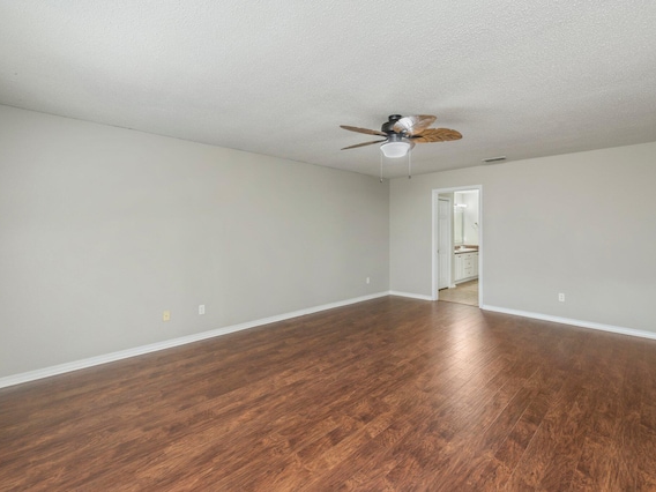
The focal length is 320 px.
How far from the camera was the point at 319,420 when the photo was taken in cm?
229

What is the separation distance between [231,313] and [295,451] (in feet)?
8.87

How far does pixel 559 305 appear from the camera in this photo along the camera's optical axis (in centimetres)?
463

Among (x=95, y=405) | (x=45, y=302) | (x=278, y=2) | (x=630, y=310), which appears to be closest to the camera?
(x=278, y=2)

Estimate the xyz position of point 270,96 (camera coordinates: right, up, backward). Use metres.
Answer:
(-0.47, 1.24, -2.66)

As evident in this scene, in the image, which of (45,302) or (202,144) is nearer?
(45,302)

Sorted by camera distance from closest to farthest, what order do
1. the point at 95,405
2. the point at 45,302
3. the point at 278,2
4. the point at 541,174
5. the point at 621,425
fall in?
the point at 278,2 → the point at 621,425 → the point at 95,405 → the point at 45,302 → the point at 541,174

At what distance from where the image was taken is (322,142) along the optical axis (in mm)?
4026

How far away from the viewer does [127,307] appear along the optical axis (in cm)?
358

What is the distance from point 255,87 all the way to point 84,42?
104 cm

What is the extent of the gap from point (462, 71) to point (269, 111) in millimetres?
1700

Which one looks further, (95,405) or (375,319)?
(375,319)

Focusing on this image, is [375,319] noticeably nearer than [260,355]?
No

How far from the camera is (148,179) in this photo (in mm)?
3715

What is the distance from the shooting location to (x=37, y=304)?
10.2 ft

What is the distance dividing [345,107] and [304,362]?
101 inches

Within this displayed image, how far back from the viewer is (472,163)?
513cm

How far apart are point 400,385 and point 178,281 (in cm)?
284

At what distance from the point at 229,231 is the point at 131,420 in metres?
2.50

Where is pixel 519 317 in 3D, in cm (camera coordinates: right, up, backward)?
(306, -114, -493)

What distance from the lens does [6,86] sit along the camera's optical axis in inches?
101

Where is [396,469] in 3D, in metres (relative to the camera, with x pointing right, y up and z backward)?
(0.40, -1.28, -1.79)

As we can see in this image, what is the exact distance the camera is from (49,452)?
80.8 inches
